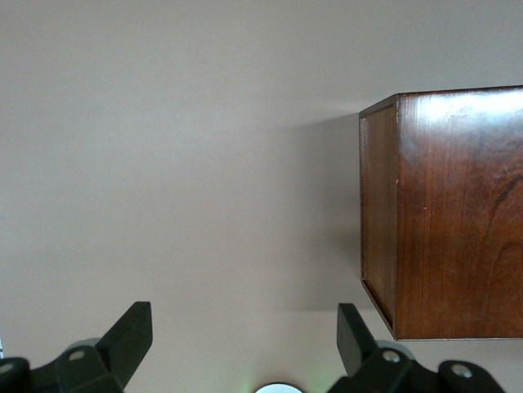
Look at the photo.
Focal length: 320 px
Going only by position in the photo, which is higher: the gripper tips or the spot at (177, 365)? The gripper tips
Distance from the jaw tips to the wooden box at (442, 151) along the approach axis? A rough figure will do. 26 centimeters
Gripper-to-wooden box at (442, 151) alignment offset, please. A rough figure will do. Right by 24 centimeters, up by 10 centimeters
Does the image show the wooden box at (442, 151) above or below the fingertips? Above
